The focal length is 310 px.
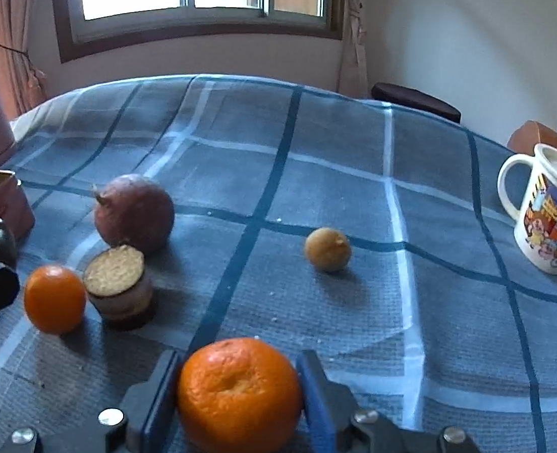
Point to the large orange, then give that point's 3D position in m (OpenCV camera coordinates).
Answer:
(239, 398), at (-0.011, 0.052, 0.084)

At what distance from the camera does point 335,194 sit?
25.4cm

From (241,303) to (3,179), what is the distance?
0.235 metres

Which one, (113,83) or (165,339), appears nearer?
(165,339)

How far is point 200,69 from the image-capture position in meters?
1.317

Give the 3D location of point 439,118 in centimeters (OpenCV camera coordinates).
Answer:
(18.7, -13.0, 30.9)

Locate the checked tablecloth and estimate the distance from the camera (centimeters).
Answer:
[423,287], 17.4 centimeters

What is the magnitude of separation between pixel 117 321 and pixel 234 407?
8.4 centimetres

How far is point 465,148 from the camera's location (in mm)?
293

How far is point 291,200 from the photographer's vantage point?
24.2 centimetres

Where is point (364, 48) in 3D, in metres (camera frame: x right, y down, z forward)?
(0.677, -1.358, 2.002)

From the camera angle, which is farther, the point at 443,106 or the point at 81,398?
the point at 443,106

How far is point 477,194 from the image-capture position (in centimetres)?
28.0

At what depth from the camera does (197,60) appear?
50.43 inches

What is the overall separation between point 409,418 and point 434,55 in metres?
2.507

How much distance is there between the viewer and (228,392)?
0.085 meters

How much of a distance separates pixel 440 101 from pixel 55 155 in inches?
88.71

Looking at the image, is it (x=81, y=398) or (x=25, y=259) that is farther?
(x=25, y=259)

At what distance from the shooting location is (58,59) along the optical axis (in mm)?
794
